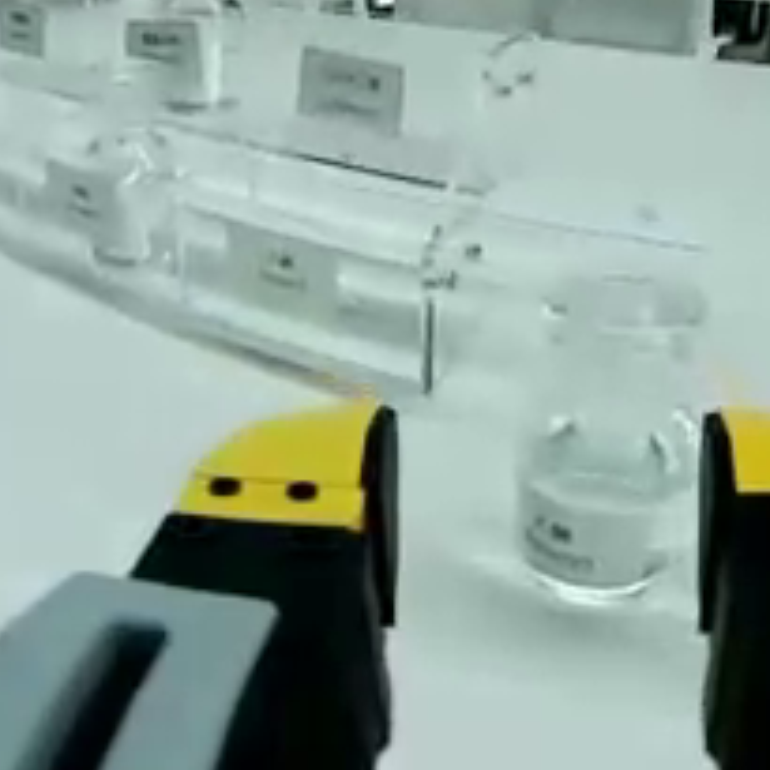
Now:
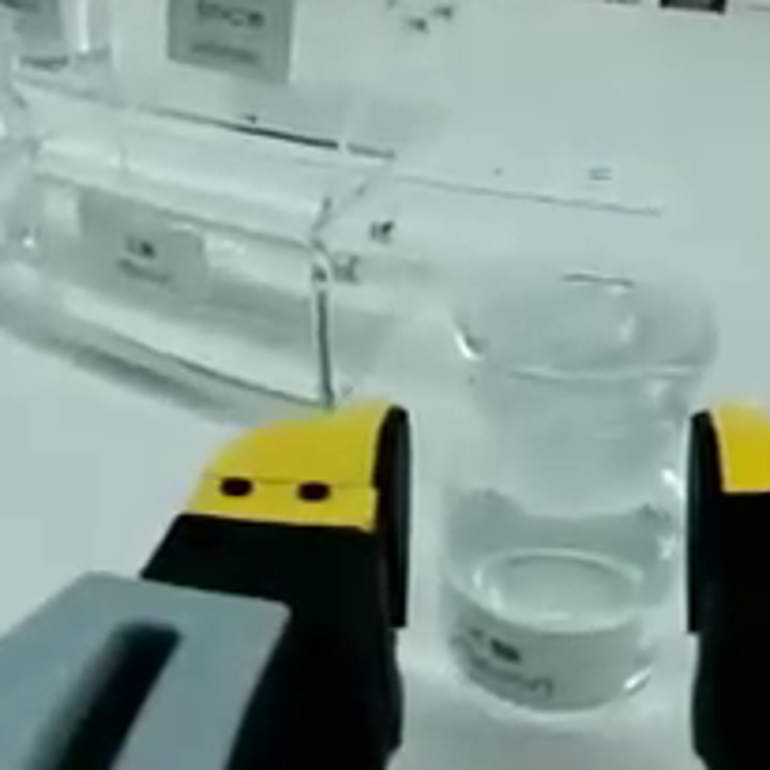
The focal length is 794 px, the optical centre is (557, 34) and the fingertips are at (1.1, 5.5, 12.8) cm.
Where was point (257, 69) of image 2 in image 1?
[373, 123]
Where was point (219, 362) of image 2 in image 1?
[341, 354]
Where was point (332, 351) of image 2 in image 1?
[435, 344]
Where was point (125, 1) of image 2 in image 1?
[258, 62]
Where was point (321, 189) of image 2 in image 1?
[429, 221]
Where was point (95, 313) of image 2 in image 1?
[233, 315]
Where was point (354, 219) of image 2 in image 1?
[454, 243]
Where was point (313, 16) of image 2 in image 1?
[419, 81]
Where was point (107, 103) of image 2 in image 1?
[239, 144]
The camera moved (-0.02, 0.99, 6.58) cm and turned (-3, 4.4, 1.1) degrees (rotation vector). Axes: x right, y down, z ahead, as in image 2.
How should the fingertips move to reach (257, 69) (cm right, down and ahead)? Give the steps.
In image 1: (373, 123)
Lens distortion: too large to triangulate
Depth ≈ 24.4 cm
Right of the camera ≈ -9.7 cm
Down from the camera ≈ 1.1 cm
Offset = (right, down, depth) − fingertips = (-9.7, 1.1, 24.4) − (1.1, 5.5, 12.8) = (-10.8, -4.4, 11.6) cm
Between the fingers? no
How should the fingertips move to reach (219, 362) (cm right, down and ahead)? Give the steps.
In image 1: (341, 354)
Lens distortion: too large to triangulate
Depth ≈ 20.8 cm
Right of the camera ≈ -10.2 cm
Down from the camera ≈ 9.9 cm
Offset = (right, down, depth) − fingertips = (-10.2, 9.9, 20.8) − (1.1, 5.5, 12.8) = (-11.3, 4.4, 8.0) cm
Between the fingers? no
